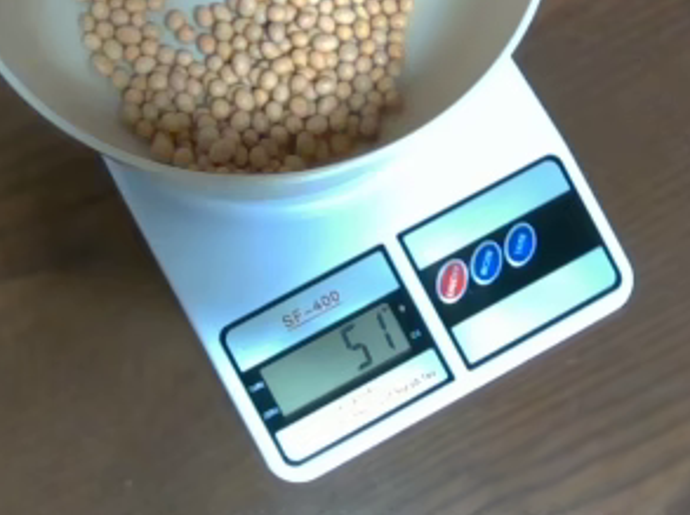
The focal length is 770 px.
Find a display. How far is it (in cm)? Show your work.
Pixel: (366, 344)
Endpoints: (272, 391), (400, 326)
Apparent size = sqrt((400 - 272)^2 + (391 - 326)^2) = 144 px
Actual size ≈ 5.1 cm
Distance = focal length * actual size / apparent size = 770 * 5.1 / 144 = 27.3 cm
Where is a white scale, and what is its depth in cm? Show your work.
Pixel: (375, 295)
Endpoints: (196, 328), (559, 134)
Apparent size = sqrt((559 - 196)^2 + (328 - 134)^2) = 412 px
Actual size ≈ 15.1 cm
Distance = focal length * actual size / apparent size = 770 * 15.1 / 412 = 28.2 cm
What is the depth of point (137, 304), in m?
0.292
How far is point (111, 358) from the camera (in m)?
0.289
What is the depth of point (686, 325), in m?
0.290
